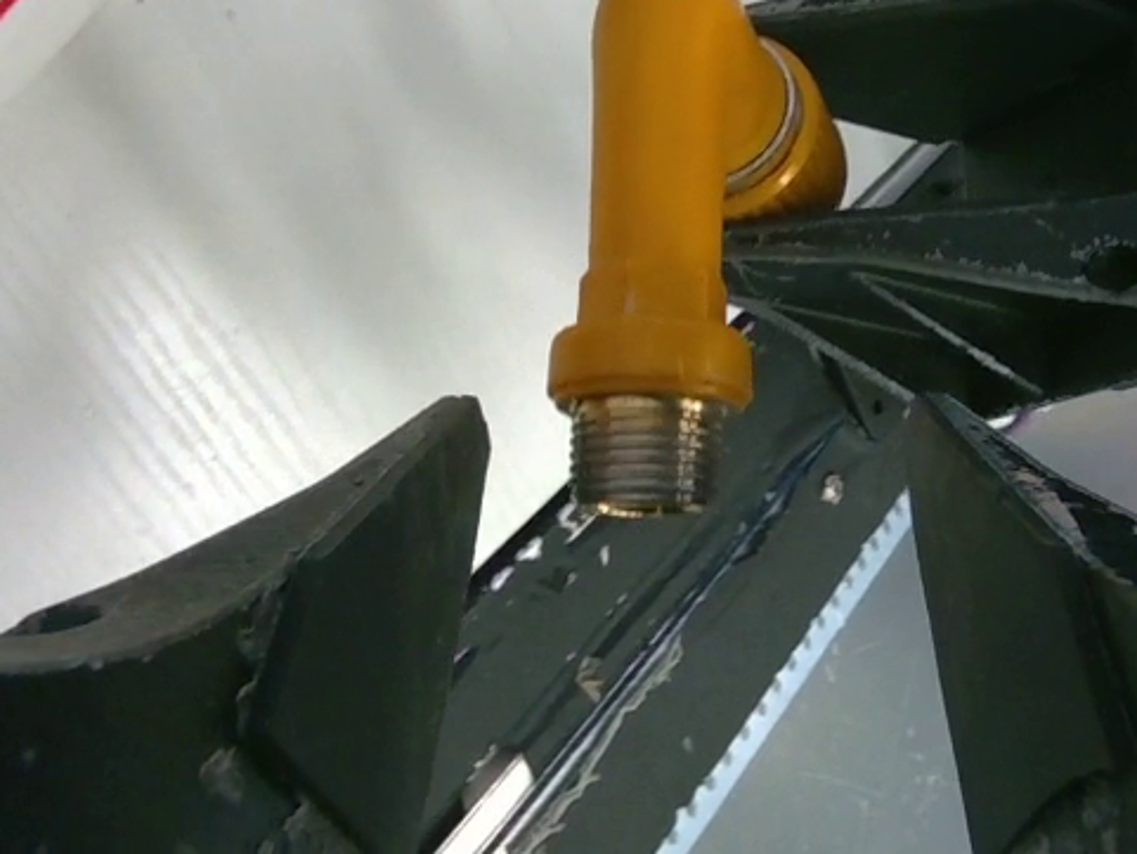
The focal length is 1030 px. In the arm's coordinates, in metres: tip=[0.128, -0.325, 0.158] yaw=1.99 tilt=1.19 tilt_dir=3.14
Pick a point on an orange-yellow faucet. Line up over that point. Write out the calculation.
Orange-yellow faucet: at (715, 131)
Spot straight below the gripper: (268, 420)
Error right in the picture ~ -0.004 m
Error up in the picture ~ 0.039 m
Picture right, in the arm's axes = (cos(yaw), sin(yaw)) = (cos(1.99), sin(1.99)) = (-0.407, 0.913)
Picture up, in the arm's axes = (-sin(yaw), cos(yaw)) = (-0.913, -0.407)
Move = error right * picture right + error up * picture up = -0.004 * (-0.407, 0.913) + 0.039 * (-0.913, -0.407) = (-0.034, -0.020) m
Goal = tip + move = (0.128, -0.325) + (-0.034, -0.020) = (0.094, -0.345) m
Length of the move = sqrt((-0.034)**2 + (-0.020)**2) = 0.039 m
Lined up before moving (within 0.02 m)? 0.039 >= 0.02, so no
